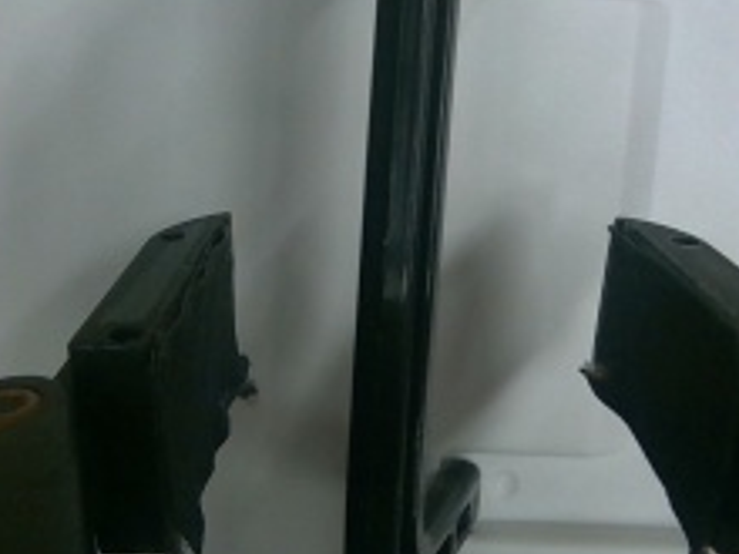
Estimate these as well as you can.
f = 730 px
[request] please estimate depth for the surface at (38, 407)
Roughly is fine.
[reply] 68 mm
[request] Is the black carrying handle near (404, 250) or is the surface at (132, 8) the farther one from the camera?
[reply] the surface at (132, 8)
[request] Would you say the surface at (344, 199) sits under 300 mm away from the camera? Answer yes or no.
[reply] yes
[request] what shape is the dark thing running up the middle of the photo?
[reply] it's a long, narrow, mostly straight bar.
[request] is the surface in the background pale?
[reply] yes, it's pale
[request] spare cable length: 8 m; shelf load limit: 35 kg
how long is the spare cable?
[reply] 8 m
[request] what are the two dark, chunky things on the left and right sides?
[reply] the gripper's fingers
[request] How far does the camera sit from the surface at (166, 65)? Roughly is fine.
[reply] 119 mm
